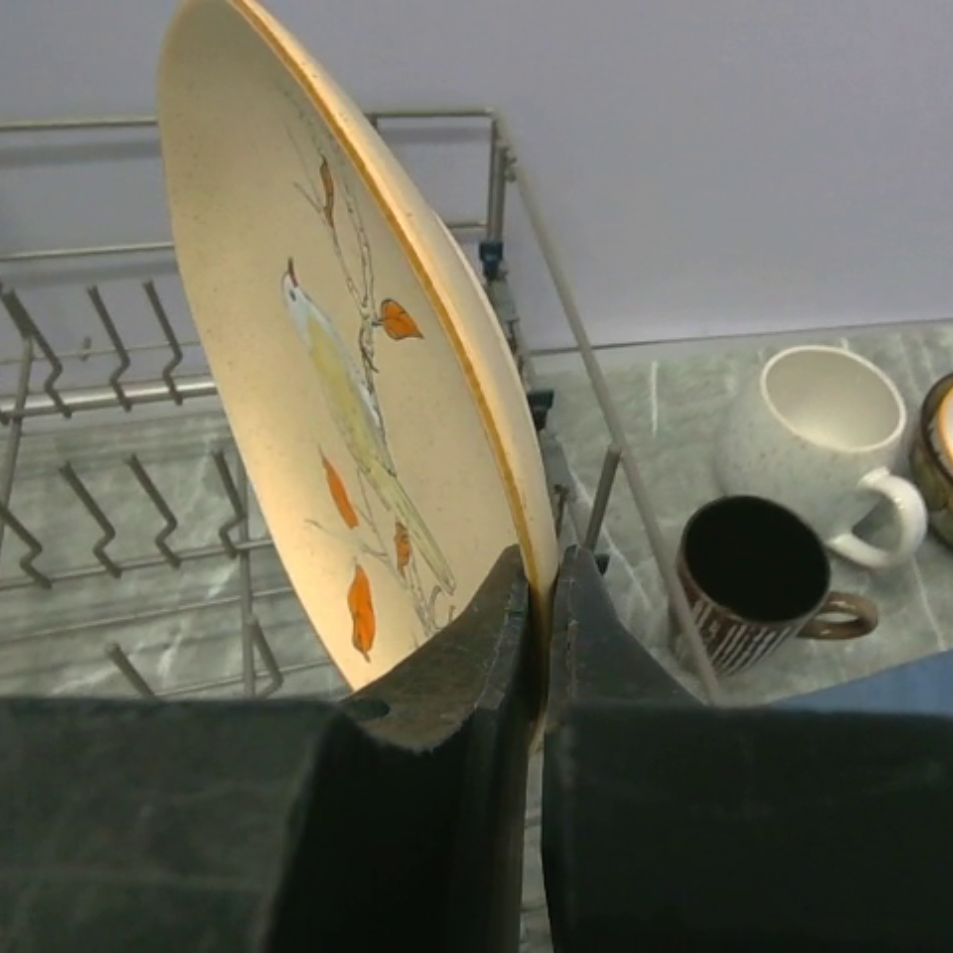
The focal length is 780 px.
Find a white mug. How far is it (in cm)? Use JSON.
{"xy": [834, 402], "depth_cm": 44.2}
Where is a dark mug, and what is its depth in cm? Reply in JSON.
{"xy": [751, 564], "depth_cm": 37.5}
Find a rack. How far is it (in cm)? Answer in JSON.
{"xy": [24, 396], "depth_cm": 42.3}
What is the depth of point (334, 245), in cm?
18.2
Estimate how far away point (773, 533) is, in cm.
36.6
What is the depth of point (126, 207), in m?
0.391
